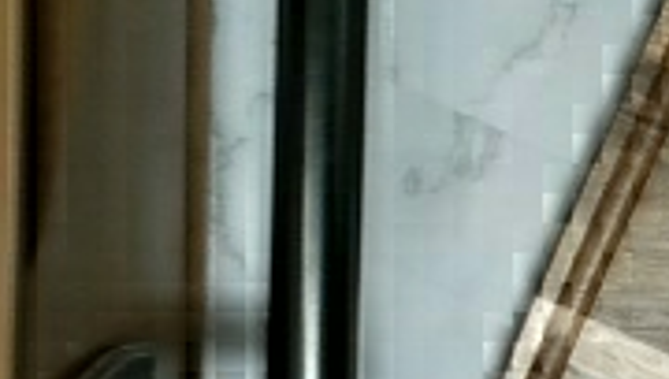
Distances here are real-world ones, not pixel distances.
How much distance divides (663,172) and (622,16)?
4.8 centimetres

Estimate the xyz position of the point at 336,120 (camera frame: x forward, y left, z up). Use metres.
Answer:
(0.260, 0.000, 0.016)

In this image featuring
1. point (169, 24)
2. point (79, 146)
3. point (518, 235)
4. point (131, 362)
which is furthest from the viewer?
point (518, 235)

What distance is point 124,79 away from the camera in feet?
0.92

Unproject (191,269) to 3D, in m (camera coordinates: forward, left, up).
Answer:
(0.337, 0.041, -0.023)

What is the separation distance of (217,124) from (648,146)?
4.97 inches

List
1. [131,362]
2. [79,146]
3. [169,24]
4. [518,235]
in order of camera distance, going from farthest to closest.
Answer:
[518,235], [169,24], [131,362], [79,146]

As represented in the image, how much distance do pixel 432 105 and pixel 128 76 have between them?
0.312ft

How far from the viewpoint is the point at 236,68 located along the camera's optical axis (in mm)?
343

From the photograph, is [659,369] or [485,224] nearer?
[659,369]

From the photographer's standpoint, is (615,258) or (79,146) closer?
(79,146)

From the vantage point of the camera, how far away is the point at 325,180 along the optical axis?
0.26 meters

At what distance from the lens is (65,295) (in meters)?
0.26

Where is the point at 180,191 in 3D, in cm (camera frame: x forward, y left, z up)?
(32.4, 4.2, 0.0)

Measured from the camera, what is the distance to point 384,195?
13.35 inches

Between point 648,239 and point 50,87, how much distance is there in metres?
0.17

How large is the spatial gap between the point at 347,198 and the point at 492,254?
85 mm

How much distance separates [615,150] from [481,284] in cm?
5.7

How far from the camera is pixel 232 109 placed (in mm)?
344

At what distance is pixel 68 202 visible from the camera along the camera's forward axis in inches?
9.93

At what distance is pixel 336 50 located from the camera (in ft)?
0.85

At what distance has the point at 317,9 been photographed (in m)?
0.26
